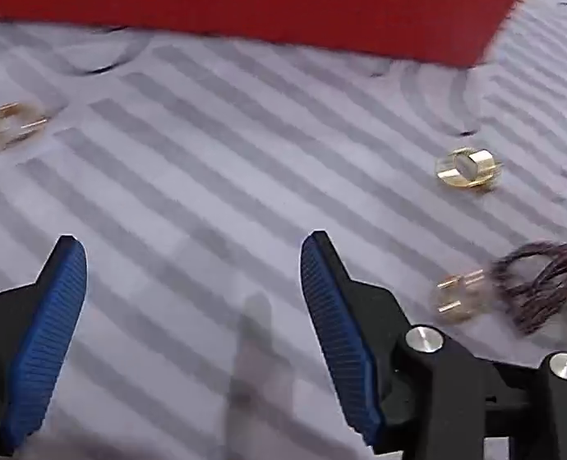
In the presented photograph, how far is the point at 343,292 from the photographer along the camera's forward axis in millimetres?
101

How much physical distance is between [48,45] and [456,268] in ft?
0.593

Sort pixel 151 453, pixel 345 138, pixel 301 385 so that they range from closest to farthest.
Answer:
pixel 151 453
pixel 301 385
pixel 345 138

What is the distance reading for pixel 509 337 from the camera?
6.91 inches

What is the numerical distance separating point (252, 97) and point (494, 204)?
0.112 meters

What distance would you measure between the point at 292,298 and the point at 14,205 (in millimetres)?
93

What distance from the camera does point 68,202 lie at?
0.493 ft

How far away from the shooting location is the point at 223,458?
0.130 metres

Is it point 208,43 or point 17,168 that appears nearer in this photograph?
point 17,168

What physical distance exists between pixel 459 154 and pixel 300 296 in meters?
0.102

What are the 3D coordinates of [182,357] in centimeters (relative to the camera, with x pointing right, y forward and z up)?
(-2.8, 14.1, -3.7)

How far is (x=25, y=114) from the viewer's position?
158 millimetres

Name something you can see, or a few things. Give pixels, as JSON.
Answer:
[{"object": "dark corded bracelet", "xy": [560, 285]}, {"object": "gold hoop", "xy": [14, 125]}, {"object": "plain gold ring", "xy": [458, 295]}]

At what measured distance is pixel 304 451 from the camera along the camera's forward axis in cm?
13.8

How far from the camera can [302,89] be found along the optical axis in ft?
0.663

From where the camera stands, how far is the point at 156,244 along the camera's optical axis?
15.4 cm

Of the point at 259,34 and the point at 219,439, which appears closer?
the point at 219,439

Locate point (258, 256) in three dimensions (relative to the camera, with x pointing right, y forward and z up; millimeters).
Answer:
(-8, 163, -9)
